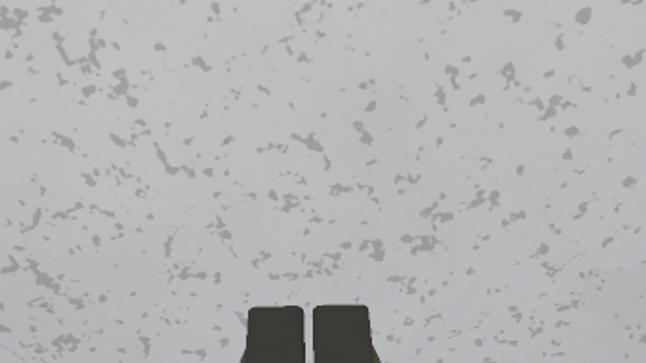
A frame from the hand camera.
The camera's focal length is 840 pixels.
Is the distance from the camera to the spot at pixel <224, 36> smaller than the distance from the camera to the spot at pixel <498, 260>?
yes
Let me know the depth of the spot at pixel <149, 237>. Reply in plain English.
The distance from the camera to the spot at pixel <149, 237> is 14.1 centimeters.
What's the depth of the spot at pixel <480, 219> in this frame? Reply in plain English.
The camera sees the spot at pixel <480, 219> at a depth of 14.1 centimeters.
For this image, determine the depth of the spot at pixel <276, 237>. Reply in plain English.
Measured from the camera, the spot at pixel <276, 237> is 14.2 centimeters away.
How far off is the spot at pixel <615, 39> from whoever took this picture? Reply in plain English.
In this image, the depth of the spot at pixel <615, 39> is roughly 12.4 centimeters.
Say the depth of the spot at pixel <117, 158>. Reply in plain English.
The spot at pixel <117, 158> sits 13.3 centimeters from the camera.
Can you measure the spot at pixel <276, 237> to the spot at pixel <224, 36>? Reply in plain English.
The 3D distance between the spot at pixel <276, 237> and the spot at pixel <224, 36> comes to 3.7 centimeters.
